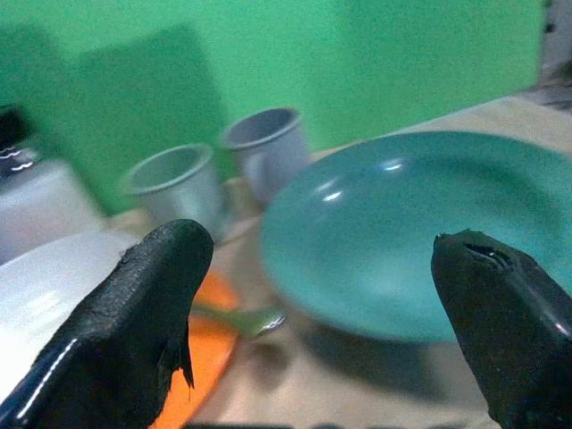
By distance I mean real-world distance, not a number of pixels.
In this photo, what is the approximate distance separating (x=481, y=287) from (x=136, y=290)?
69 mm

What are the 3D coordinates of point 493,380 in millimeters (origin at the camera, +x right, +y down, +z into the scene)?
(42, 34, 74)

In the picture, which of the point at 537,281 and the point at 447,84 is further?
the point at 447,84

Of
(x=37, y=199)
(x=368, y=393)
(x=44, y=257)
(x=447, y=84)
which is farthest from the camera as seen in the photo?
(x=447, y=84)

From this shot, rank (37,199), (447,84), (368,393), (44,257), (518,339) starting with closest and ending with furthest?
(518,339)
(368,393)
(44,257)
(37,199)
(447,84)

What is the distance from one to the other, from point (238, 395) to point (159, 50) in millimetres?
336

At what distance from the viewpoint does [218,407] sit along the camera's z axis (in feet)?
0.725

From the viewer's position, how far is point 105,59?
0.374 metres

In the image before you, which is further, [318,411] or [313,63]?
[313,63]

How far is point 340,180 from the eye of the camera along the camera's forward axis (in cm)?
34.5

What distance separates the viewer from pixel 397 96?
17.08 inches

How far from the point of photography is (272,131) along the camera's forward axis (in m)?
0.395

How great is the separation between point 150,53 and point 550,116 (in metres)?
0.429

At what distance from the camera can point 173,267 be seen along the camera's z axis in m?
0.076

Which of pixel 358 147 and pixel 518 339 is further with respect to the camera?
pixel 358 147

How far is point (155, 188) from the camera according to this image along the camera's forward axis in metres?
0.306

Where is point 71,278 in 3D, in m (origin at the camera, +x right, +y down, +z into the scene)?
(-0.177, 0.052, 0.296)

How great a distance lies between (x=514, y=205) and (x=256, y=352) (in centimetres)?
21.6

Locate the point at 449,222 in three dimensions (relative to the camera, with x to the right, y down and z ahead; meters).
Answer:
(0.124, 0.006, 0.282)

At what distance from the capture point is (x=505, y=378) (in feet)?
0.232

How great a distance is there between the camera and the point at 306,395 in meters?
0.212

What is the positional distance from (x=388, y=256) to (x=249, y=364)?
0.407ft

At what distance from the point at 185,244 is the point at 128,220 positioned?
394 millimetres
